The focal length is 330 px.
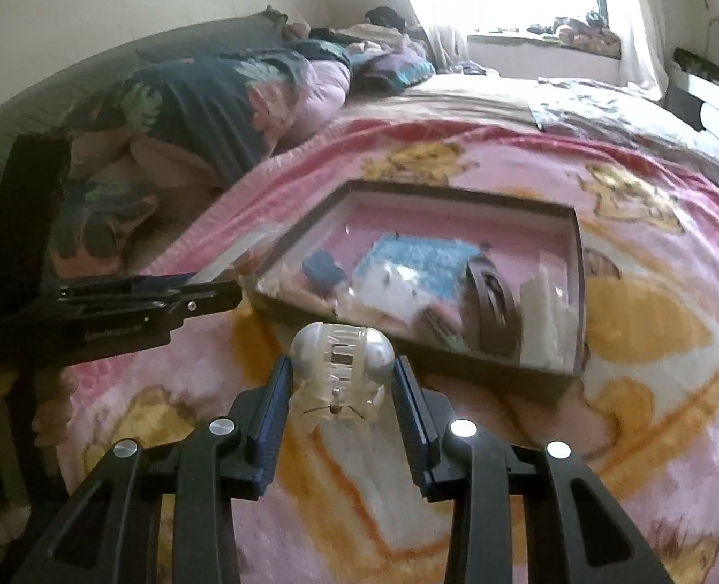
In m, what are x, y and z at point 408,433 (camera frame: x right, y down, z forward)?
(0.015, 0.042, 0.090)

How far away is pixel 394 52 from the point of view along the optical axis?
3.923 feet

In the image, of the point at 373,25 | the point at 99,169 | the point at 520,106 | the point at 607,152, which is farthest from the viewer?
the point at 373,25

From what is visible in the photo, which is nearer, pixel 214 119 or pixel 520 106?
pixel 214 119

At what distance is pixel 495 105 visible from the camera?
0.811 metres

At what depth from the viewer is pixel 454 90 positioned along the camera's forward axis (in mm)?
1039

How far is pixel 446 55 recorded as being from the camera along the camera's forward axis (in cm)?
198.1

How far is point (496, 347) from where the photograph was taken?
0.214 meters

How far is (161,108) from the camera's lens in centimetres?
41.2

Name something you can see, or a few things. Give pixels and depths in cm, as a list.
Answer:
- blue card (419, 266): 32.5 cm
- box (577, 274): 24.8 cm
- brown hairband (492, 301): 23.7 cm

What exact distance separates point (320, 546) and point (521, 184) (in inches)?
19.34

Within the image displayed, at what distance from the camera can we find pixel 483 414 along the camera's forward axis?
0.677 feet

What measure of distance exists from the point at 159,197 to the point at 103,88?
268mm

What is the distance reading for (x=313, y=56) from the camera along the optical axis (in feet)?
2.914

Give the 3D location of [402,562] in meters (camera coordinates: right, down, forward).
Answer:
(0.027, 0.153, 0.138)

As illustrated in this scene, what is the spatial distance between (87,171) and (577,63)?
9.728 feet

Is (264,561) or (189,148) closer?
(264,561)

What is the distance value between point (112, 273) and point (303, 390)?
0.528m
